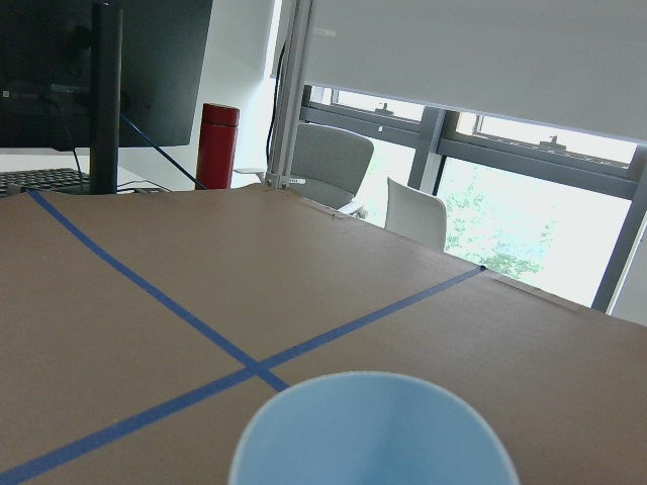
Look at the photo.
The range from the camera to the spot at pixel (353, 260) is 21.9 in.
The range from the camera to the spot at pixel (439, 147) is 81.8 in.
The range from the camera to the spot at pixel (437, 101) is 68.5 in.
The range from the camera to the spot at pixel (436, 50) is 67.0 in.
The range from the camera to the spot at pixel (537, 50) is 59.9 in.
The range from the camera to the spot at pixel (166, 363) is 11.9 in.
